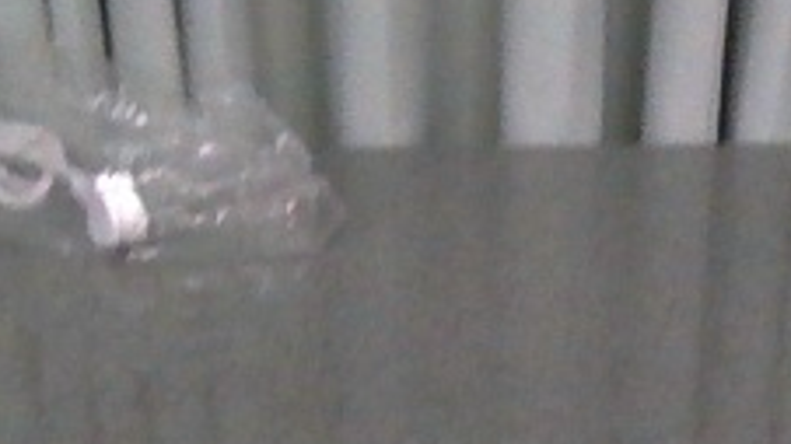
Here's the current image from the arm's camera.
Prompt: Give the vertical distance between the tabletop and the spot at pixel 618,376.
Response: Its height is 0 millimeters.

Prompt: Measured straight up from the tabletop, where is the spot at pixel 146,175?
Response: It's 32 millimeters up.

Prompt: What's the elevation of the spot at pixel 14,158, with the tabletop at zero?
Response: It's 25 millimeters up.

